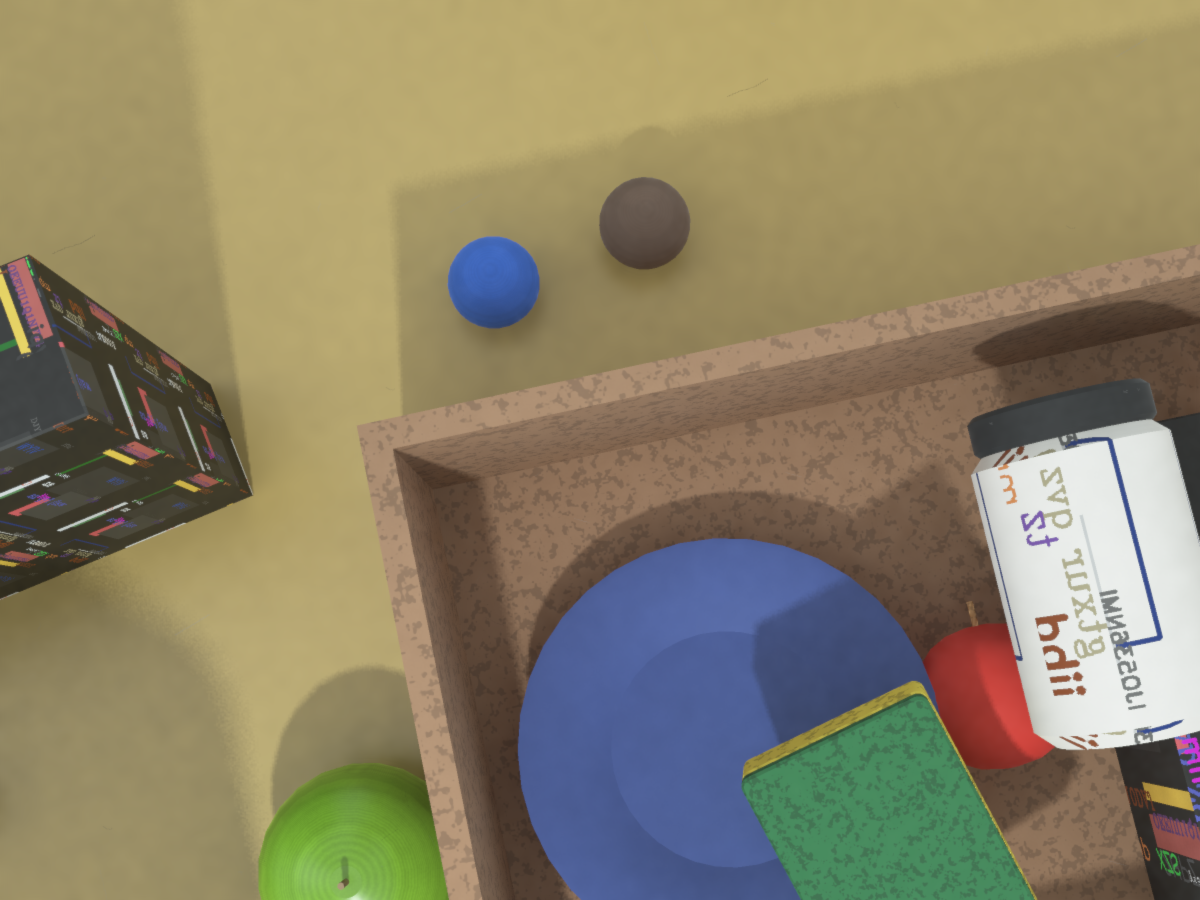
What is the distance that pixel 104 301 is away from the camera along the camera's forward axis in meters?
0.635

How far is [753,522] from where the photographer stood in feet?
2.019

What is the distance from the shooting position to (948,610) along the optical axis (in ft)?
1.999

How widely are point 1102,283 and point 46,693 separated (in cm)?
46.1

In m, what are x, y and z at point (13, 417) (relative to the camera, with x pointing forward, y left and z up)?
(0.423, 0.175, 0.010)

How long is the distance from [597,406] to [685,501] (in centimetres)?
12.1

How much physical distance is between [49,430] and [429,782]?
0.171 meters

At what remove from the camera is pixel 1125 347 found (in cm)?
62.6

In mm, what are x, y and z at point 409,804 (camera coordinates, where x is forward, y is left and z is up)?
(543, 73, -136)

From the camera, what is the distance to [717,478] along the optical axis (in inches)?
24.35

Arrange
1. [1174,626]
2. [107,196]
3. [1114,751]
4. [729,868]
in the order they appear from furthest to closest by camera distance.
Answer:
[107,196]
[1114,751]
[729,868]
[1174,626]

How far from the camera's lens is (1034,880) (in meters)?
0.592

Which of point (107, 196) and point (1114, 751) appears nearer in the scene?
point (1114, 751)

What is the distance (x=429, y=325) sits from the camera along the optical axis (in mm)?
633

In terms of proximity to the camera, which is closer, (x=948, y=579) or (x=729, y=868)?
(x=729, y=868)

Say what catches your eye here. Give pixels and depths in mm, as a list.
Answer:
- plate [691,713]: 575 mm
- ball [644,223]: 599 mm

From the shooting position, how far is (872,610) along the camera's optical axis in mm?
573

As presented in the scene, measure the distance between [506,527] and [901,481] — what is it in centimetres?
17.3
